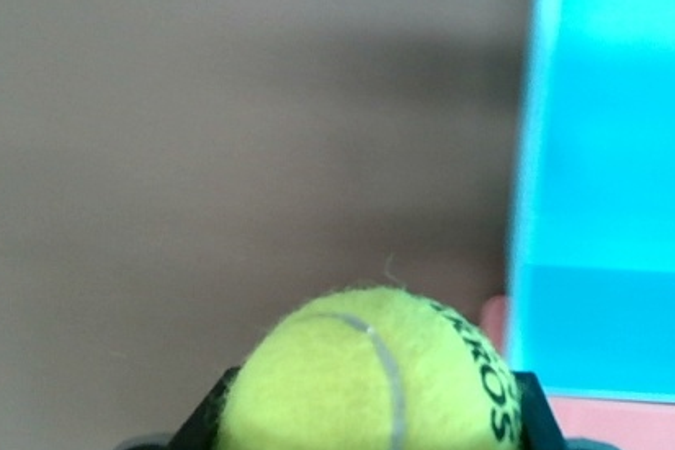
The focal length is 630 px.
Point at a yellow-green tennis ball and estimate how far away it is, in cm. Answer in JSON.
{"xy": [370, 436], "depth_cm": 11.3}
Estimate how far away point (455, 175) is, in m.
0.34
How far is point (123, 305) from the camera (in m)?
0.37
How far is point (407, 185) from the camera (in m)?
0.34
